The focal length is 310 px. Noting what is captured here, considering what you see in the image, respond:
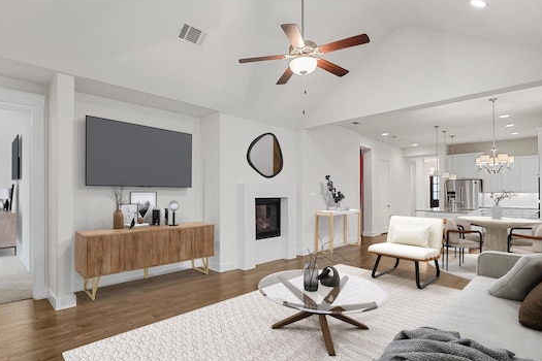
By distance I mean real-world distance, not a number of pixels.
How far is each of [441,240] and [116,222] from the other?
4231 millimetres

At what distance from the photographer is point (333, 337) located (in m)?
2.61

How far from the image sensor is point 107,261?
3484 mm

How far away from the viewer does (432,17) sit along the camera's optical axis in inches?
156

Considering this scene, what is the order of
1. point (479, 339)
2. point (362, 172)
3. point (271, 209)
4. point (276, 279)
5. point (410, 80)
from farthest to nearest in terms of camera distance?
point (362, 172) > point (271, 209) > point (410, 80) > point (276, 279) > point (479, 339)

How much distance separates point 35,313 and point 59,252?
2.09 feet

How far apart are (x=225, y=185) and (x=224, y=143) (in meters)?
0.66

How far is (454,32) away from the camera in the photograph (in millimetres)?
4134

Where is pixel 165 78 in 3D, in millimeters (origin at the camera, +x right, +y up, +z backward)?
(-1350, 1293, -3953)

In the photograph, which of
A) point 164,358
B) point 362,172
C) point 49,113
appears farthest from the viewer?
point 362,172

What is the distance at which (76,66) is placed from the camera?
3.30 metres

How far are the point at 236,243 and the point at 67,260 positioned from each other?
2432 millimetres

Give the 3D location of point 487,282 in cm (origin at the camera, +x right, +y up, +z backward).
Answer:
(178, -84, -262)

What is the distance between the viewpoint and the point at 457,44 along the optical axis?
4180 mm

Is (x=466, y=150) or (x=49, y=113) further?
(x=466, y=150)

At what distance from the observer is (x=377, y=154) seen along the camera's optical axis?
914 centimetres

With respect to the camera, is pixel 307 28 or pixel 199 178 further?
pixel 199 178

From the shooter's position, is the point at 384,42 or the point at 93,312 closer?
the point at 93,312

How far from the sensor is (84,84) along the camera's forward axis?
3604mm

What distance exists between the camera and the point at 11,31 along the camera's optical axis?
277 centimetres

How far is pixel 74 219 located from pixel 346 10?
4391 millimetres

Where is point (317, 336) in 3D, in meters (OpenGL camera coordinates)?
(0.39, -1.33, -2.63)

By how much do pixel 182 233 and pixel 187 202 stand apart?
0.87 m
